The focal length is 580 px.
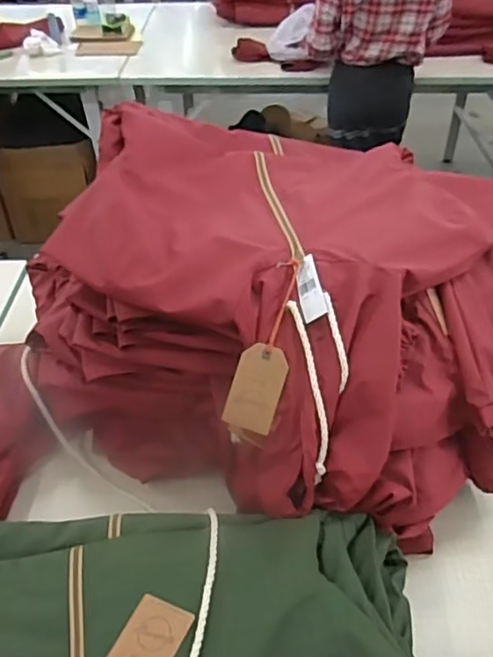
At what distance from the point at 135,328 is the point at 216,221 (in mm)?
172

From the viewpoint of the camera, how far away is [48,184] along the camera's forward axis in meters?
2.512

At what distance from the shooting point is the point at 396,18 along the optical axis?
74.87 inches

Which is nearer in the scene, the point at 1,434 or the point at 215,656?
the point at 215,656

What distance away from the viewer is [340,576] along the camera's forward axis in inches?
22.79

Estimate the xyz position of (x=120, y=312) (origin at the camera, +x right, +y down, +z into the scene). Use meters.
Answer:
(-0.155, -0.017, 0.728)

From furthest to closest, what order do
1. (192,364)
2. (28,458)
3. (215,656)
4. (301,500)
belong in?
(28,458) → (192,364) → (301,500) → (215,656)

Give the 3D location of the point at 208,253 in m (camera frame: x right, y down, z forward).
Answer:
(-0.045, -0.086, 0.705)

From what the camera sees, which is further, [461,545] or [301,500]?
[461,545]

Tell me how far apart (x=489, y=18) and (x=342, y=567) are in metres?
2.353

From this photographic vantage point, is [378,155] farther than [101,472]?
Yes

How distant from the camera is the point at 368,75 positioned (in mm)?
2046

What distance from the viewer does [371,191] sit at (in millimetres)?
849

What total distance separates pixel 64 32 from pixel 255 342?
7.527 feet

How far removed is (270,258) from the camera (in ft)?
2.328

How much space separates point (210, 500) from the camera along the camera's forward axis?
77.2 cm

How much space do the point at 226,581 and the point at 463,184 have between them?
0.643 meters

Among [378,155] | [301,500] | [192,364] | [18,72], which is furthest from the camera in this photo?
[18,72]

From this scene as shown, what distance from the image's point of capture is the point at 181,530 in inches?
24.63

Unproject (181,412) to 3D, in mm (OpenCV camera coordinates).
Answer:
(-88, 115, 777)

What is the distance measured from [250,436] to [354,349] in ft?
0.561

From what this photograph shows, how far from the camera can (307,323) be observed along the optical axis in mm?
685

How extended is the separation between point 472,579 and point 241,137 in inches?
29.07
